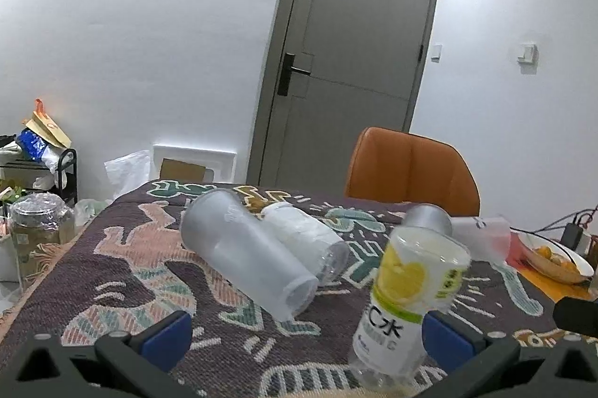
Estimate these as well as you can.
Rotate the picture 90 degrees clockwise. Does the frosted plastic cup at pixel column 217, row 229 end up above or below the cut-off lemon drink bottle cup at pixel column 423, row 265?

above

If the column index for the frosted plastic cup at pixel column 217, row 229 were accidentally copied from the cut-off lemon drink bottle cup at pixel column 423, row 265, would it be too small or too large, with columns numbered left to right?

too large

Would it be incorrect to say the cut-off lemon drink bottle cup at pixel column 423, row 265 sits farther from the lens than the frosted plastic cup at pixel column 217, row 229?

yes

